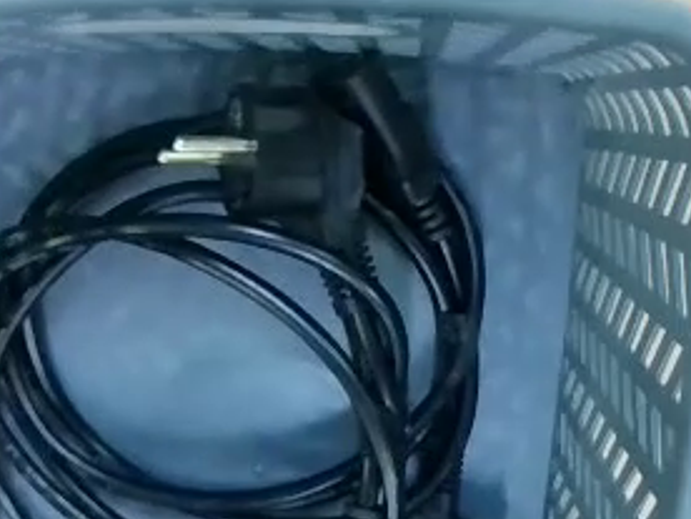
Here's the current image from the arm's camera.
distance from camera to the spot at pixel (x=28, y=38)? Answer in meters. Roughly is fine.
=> Maybe 0.22 meters.
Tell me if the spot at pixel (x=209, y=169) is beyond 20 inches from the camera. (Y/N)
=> N.
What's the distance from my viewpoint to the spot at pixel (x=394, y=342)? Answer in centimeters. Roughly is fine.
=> It's about 28 centimeters away.
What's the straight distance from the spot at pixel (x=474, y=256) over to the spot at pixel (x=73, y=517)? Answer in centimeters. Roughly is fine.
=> I'd say 17 centimeters.
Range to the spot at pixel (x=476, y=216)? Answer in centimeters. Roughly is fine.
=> I'd say 29 centimeters.
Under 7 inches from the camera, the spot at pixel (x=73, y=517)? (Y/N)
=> N.
